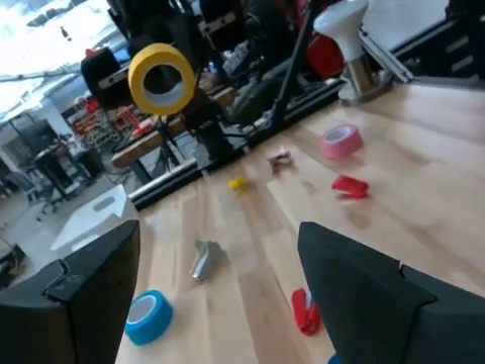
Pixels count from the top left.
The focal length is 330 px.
Q1. so is the blue tape roll at (150, 311) within 0.14 m of the fingertips in a straight line or what? Yes or no?
A1. No

Q2. Where the yellow tape roll at (159, 55) currently is, that's where the blue tape roll at (150, 311) should go; what's the move in the camera's left/right, up/down and forward/back directions? No need to be exact.
A2. 0.02 m to the right, then 0.26 m up, then 0.09 m back

